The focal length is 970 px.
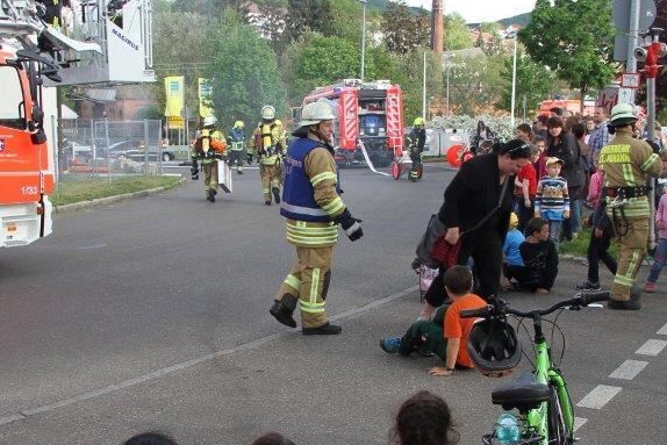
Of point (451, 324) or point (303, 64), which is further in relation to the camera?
point (303, 64)

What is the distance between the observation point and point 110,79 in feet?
50.6

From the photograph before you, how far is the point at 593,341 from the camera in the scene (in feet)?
28.1

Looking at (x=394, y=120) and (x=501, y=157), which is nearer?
(x=501, y=157)

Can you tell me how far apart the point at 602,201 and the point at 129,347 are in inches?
209

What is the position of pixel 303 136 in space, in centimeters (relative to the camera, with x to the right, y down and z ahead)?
(-26, -75, 854)

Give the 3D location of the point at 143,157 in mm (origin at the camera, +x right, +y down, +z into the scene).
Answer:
(-5720, -1953, 29240)

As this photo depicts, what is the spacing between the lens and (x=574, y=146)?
13.3 metres

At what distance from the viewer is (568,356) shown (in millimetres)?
8029

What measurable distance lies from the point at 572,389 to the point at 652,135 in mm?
7411

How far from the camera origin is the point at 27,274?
457 inches

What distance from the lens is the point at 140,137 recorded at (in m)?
28.6

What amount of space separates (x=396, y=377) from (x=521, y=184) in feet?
15.9

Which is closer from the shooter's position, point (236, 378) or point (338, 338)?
point (236, 378)

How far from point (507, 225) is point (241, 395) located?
294 centimetres

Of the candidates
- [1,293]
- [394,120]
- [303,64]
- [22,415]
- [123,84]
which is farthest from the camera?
[303,64]

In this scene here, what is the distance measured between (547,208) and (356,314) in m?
3.66

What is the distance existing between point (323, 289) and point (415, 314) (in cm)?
146

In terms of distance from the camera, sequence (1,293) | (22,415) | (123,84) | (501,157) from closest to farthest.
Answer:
1. (22,415)
2. (501,157)
3. (1,293)
4. (123,84)

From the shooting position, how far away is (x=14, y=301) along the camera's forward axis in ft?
32.8

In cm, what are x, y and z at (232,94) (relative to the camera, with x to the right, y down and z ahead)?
(-582, -738, 5638)

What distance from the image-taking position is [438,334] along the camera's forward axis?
7.59 metres

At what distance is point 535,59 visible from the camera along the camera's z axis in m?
38.1
